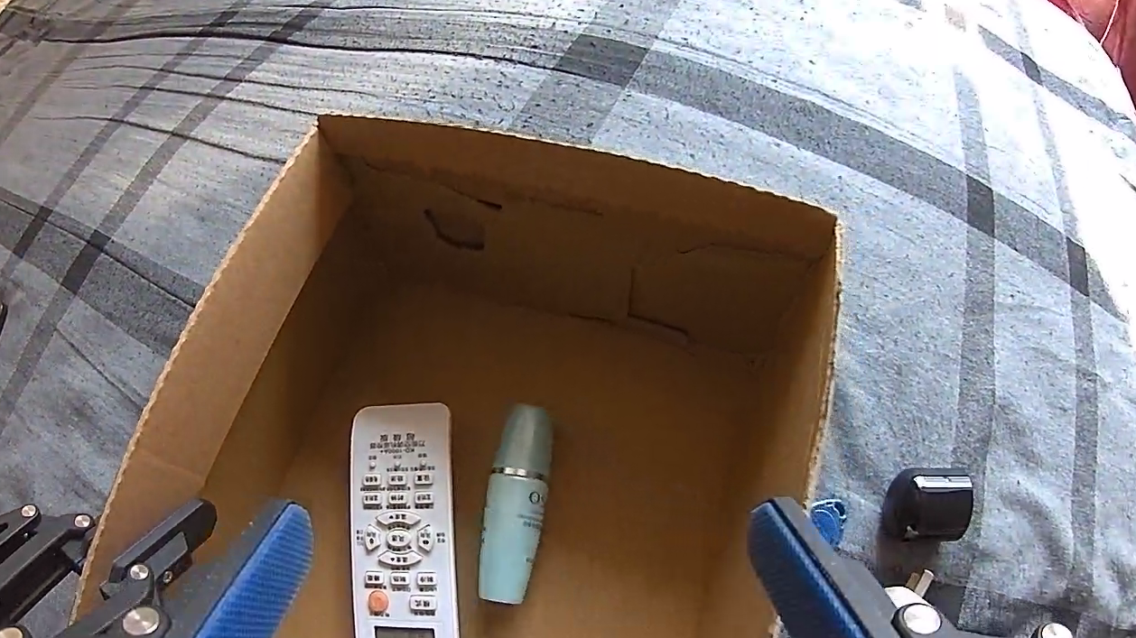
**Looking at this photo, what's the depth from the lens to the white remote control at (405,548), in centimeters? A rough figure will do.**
Maybe 22 cm.

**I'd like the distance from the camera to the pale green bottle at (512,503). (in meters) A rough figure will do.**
Its depth is about 0.23 m.

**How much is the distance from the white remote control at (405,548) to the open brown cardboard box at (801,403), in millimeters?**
Straight line: 169 mm.

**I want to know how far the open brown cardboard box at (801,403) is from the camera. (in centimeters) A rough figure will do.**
The camera is 17 cm from the open brown cardboard box at (801,403).

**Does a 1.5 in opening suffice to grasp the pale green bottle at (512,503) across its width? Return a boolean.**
True

